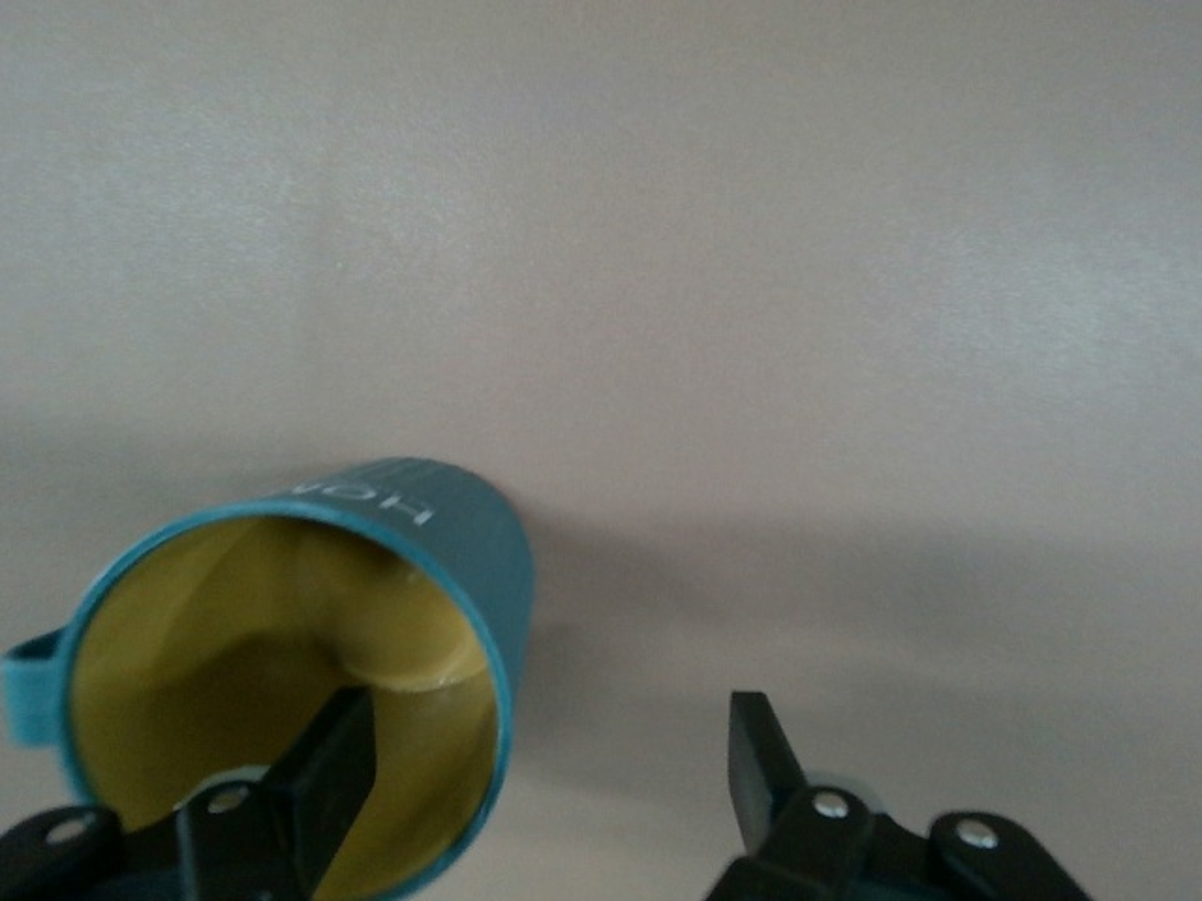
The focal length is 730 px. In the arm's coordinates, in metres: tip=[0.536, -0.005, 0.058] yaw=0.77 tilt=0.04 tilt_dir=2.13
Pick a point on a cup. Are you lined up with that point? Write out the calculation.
Cup: pixel (382, 573)
Going straight down, the gripper lands at: (567, 629)
Gap right in the picture ≈ -0.055 m
Gap up in the picture ≈ 0.019 m
Picture right, in the arm's axes = (cos(yaw), sin(yaw)) = (cos(0.77), sin(0.77)) = (0.718, 0.696)
Picture up, in the arm's axes = (-sin(yaw), cos(yaw)) = (-0.696, 0.718)
Move = gap right × picture right + gap up × picture up = -0.055 × (0.718, 0.696) + 0.019 × (-0.696, 0.718) = (-0.053, -0.025) m
Target = tip + move = (0.536, -0.005) + (-0.053, -0.025) = (0.483, -0.030) m
Distance to move = √((-0.053)² + (-0.025)²) = 0.059 m
Lined up (within 0.02 m)? 0.059 ≥ 0.02, so no
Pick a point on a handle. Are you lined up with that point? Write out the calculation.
Handle: pixel (30, 667)
Going straight down, the gripper lands at: (567, 629)
Gap right in the picture ≈ -0.098 m
Gap up in the picture ≈ 0.023 m (measured in the arm's xy plane; from this camera angle, the point appears below the landing spot)
Picture right, in the arm's axes = (cos(yaw), sin(yaw)) = (cos(0.77), sin(0.77)) = (0.718, 0.696)
Picture up, in the arm's axes = (-sin(yaw), cos(yaw)) = (-0.696, 0.718)
Move = gap right × picture right + gap up × picture up = -0.098 × (0.718, 0.696) + 0.023 × (-0.696, 0.718) = (-0.086, -0.052) m
Target = tip + move = (0.536, -0.005) + (-0.086, -0.052) = (0.450, -0.057) m
Distance to move = √((-0.086)² + (-0.052)²) = 0.100 m
Lined up (within 0.02 m)? 0.100 ≥ 0.02, so no
